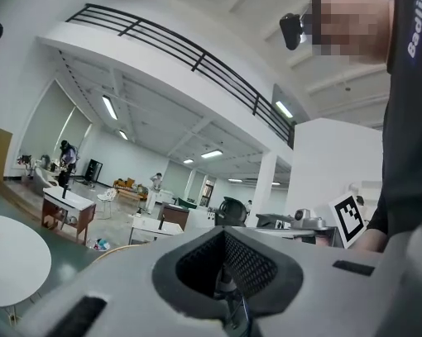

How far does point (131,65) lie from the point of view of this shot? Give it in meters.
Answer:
1.25m
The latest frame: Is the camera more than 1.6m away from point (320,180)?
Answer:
yes
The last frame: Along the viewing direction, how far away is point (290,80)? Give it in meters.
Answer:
3.12m
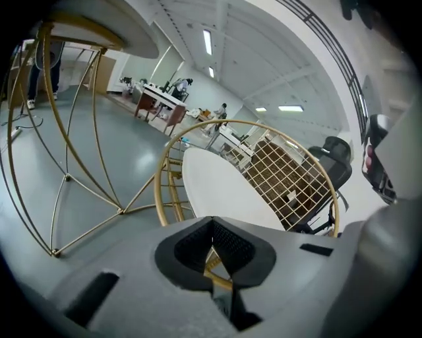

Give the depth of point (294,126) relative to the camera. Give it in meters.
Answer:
3.46m
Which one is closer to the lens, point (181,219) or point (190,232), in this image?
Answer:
point (190,232)
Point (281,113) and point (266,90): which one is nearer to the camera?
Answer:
point (266,90)
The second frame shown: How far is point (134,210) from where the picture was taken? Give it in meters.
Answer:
0.46m
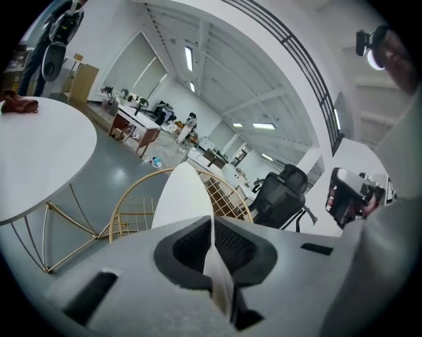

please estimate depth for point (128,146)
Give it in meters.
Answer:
1.43m
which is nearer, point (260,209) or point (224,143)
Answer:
point (260,209)
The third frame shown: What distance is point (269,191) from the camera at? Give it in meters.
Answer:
0.82m
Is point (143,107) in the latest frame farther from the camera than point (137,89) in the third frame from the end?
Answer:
yes
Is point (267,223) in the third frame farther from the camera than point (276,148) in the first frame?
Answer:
no
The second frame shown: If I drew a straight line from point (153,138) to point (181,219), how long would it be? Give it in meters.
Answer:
1.17m
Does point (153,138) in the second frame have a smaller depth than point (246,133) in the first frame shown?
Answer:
yes
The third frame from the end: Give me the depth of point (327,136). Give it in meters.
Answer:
2.18m
